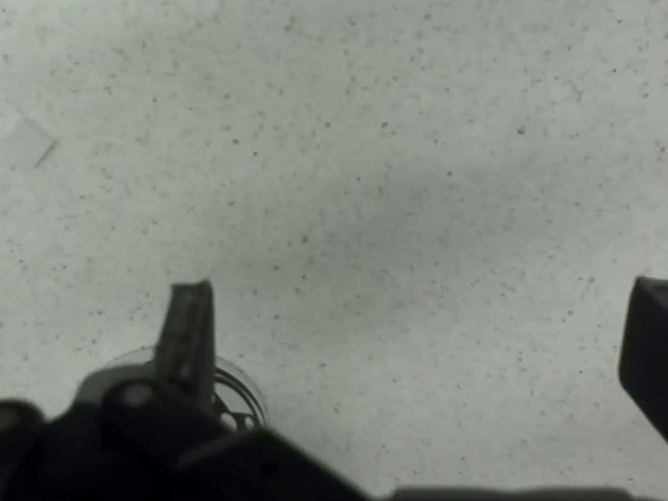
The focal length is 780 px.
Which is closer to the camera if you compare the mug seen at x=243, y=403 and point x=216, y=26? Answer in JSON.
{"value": "point x=216, y=26"}
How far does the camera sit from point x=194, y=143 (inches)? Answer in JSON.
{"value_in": 11.1}
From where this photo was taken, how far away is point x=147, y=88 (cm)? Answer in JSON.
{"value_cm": 27.2}
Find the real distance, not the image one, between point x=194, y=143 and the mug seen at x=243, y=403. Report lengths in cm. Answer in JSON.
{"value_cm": 10.9}
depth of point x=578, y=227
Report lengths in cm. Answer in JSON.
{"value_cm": 30.8}
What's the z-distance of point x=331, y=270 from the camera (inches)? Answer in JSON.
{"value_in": 12.3}
